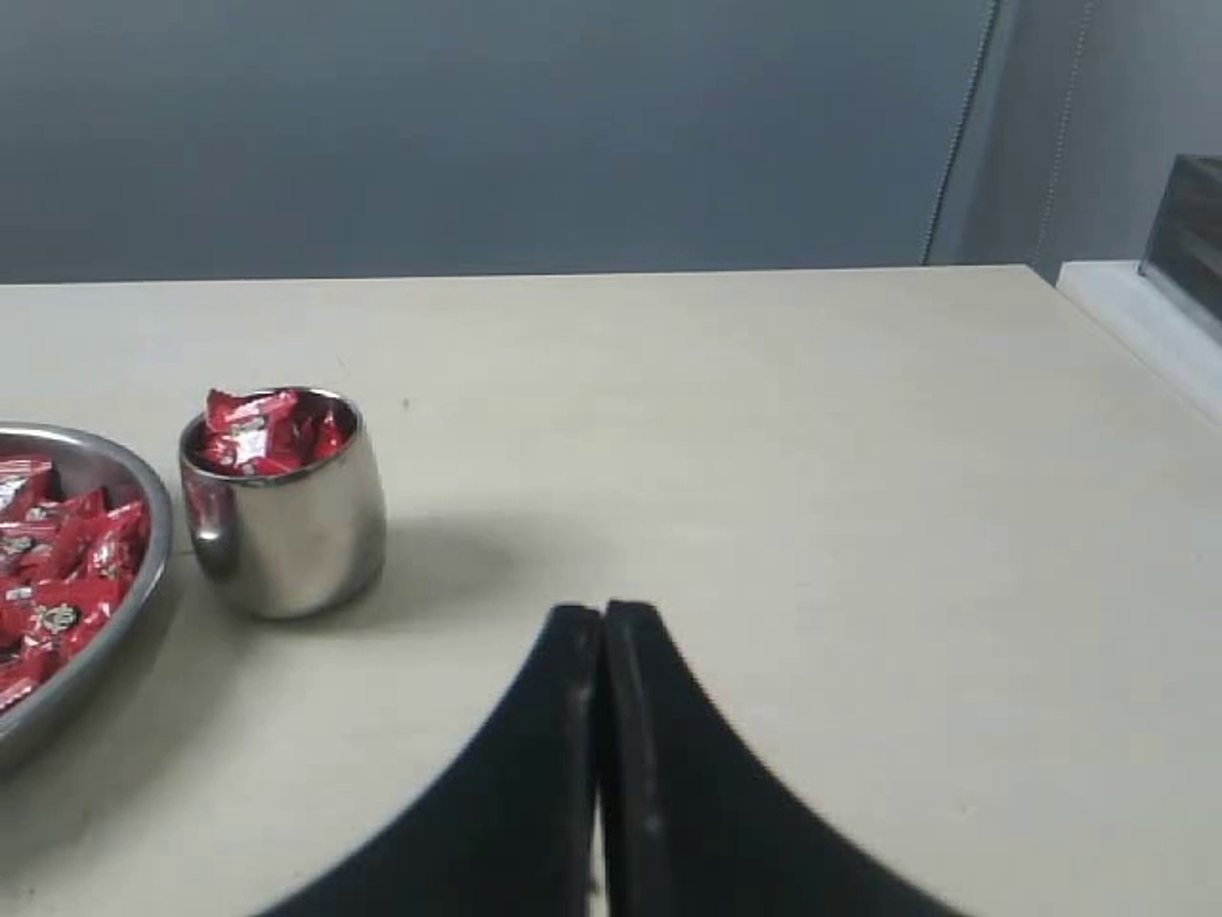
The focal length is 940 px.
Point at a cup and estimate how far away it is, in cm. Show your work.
Location: (287, 526)
Edge pixels: (189, 533), (378, 479)
Apparent span = sqrt((378 - 189)^2 + (533 - 479)^2) = 197 px
Physical span ≈ 7.3 cm
Depth = focal length * physical span / apparent span = 940 * 7.3 / 197 = 34.8 cm
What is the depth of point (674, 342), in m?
0.589
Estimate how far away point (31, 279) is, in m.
0.948
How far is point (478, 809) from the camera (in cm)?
7.2
